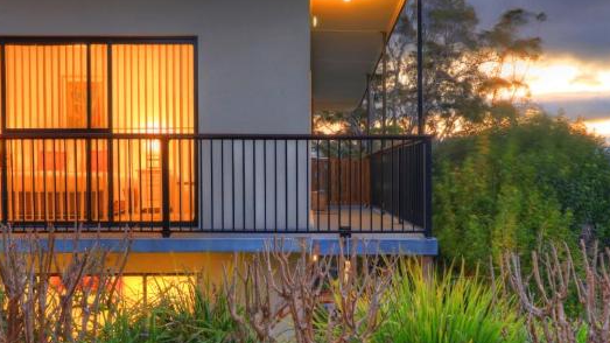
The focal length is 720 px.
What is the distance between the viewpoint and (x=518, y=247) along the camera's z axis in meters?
10.7

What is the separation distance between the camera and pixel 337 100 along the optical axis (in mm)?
21152

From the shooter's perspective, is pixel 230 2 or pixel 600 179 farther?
pixel 600 179

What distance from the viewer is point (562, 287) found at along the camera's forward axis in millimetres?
3229

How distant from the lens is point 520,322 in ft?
12.1

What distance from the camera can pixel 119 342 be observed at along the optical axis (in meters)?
3.60

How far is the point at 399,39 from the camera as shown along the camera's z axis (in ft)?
99.6

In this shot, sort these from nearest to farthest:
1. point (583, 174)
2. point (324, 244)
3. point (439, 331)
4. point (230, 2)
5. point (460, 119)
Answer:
point (439, 331)
point (324, 244)
point (230, 2)
point (583, 174)
point (460, 119)

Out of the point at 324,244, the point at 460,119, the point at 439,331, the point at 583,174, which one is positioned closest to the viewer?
the point at 439,331

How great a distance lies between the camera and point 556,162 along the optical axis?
1343 cm

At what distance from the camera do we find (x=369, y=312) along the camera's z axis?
320 centimetres

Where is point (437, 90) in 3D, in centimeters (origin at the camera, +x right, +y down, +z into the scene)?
(558, -341, 2983)

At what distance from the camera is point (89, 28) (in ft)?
26.1

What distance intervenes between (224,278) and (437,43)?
27.8 m

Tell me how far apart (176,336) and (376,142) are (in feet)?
42.9

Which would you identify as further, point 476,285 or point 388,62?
point 388,62

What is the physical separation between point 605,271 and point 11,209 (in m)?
6.89

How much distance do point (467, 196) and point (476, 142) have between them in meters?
4.67

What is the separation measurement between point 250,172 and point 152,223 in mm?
1239

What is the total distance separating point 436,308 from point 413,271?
0.59 metres

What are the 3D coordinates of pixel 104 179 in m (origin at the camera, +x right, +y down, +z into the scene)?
(-2.35, 0.08, 8.53)

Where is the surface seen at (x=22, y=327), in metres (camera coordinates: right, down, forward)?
(-1.32, 0.72, 3.44)

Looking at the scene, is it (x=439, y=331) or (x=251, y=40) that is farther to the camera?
(x=251, y=40)
